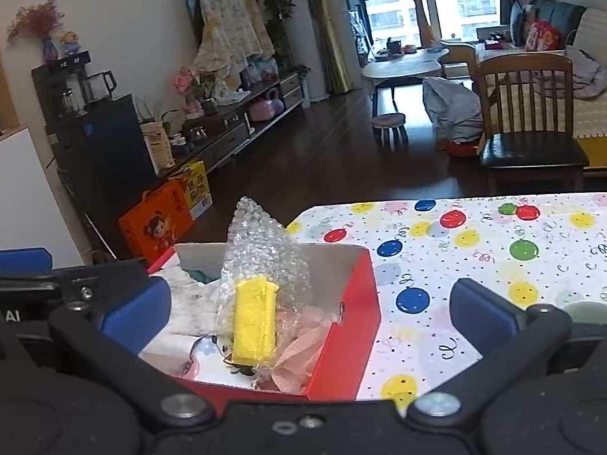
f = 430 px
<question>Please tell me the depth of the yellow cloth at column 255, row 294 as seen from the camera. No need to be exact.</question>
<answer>409 mm</answer>
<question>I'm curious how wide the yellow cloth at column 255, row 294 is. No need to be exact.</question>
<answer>40 mm</answer>
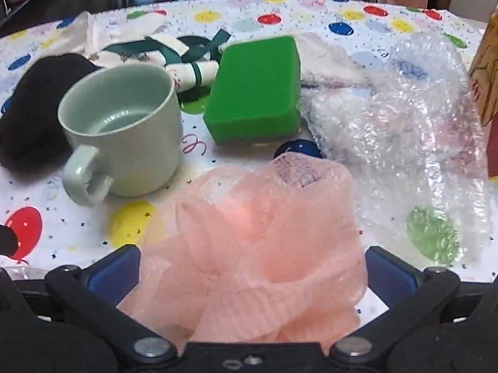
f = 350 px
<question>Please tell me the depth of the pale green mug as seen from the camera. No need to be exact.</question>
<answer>213 mm</answer>
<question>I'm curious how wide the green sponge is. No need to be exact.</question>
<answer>71 mm</answer>
